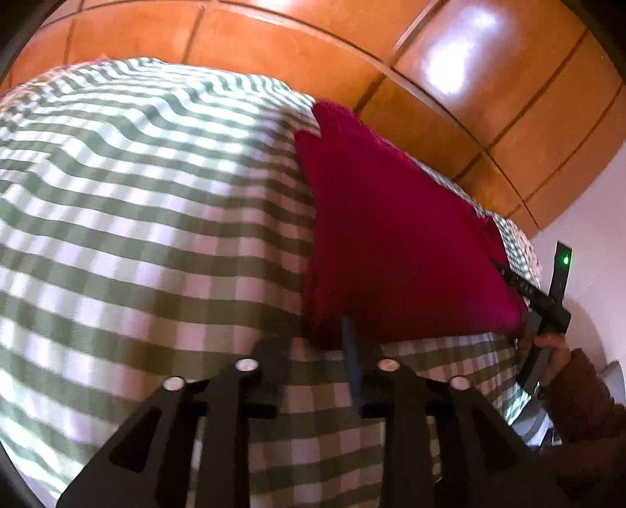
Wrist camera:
What's the distance to the spot at pixel (209, 132) from the camera position?
A. 276 millimeters B. 434 millimeters C. 176 millimeters D. 112 millimeters
Answer:
C.
Depth reading at the spot at pixel (497, 352)?
A. 67 millimeters B. 219 millimeters C. 121 millimeters
Answer:
B.
Which of these two is further from the camera: the spot at pixel (155, 226), the spot at pixel (180, 93)?
A. the spot at pixel (180, 93) B. the spot at pixel (155, 226)
Answer:
A.
camera to the spot at pixel (279, 363) distance pls
A. 78 millimeters B. 118 millimeters
Answer:
A.
How far is the spot at pixel (155, 226) located from the spot at pixel (180, 93)?
A. 174 millimeters B. 325 millimeters C. 604 millimeters
Answer:
A.
Give me the range from the camera to the spot at pixel (123, 288).
A. 83 millimeters B. 124 millimeters
Answer:
A.
